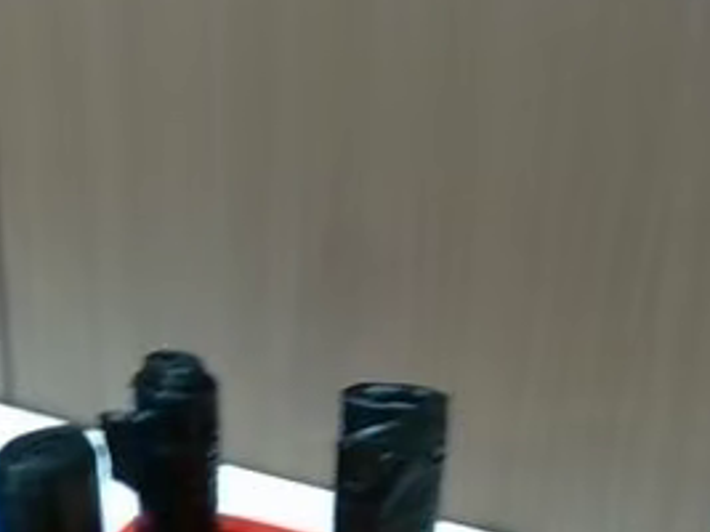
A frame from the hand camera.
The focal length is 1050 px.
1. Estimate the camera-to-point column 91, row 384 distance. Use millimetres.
About 727 mm.
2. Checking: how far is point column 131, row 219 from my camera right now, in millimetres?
About 677 mm.
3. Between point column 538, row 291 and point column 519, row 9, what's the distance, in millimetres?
About 153 mm.
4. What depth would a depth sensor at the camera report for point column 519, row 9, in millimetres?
About 550 mm.
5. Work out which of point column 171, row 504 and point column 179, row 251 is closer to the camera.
Point column 171, row 504.
